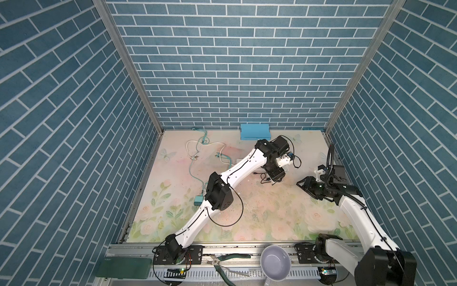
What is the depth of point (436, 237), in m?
0.586
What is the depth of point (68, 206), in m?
0.585
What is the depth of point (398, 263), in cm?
39.6
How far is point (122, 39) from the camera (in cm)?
82.7
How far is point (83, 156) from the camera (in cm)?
64.0
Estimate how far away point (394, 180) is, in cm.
74.7
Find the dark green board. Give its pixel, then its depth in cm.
(120, 267), 69.5 cm
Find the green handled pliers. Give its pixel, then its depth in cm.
(215, 261), 72.5 cm
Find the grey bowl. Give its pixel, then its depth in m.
(275, 261), 0.731 m
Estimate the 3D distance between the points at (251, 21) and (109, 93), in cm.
70.5
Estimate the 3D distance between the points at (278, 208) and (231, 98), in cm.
68.7
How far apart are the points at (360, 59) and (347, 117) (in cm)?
32.5
